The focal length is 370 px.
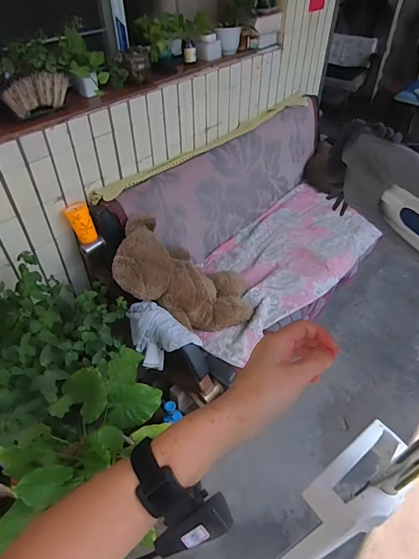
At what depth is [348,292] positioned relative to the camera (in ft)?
6.62

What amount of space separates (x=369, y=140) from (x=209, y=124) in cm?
145.0

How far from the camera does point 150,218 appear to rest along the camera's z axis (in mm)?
1366

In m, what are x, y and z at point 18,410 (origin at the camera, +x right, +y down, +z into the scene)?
(-0.477, 0.326, 0.914)

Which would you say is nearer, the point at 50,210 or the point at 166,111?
the point at 50,210

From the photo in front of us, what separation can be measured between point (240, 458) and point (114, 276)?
847 millimetres

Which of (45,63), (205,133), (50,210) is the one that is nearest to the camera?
(45,63)

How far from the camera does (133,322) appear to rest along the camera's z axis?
133.2 cm

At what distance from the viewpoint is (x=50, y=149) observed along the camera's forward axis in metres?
1.16

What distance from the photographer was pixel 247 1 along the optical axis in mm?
1522

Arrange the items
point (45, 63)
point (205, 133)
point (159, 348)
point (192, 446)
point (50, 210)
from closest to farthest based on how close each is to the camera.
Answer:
point (192, 446) < point (45, 63) < point (50, 210) < point (159, 348) < point (205, 133)

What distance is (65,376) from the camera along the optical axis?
1.04 metres

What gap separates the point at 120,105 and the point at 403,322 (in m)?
1.73

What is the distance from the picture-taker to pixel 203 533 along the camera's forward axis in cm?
33.0

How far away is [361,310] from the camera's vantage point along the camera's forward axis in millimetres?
2055

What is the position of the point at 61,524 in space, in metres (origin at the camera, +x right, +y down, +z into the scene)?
(-0.130, 0.216, 0.323)

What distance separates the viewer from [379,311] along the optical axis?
6.681 feet

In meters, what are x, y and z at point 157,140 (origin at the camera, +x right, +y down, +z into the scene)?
(-0.209, -0.552, 1.460)

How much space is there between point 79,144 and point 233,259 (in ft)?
2.73

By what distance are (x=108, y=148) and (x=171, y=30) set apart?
50.6cm

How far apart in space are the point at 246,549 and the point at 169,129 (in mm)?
1623

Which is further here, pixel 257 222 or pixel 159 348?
pixel 257 222

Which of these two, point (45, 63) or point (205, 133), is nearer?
point (45, 63)
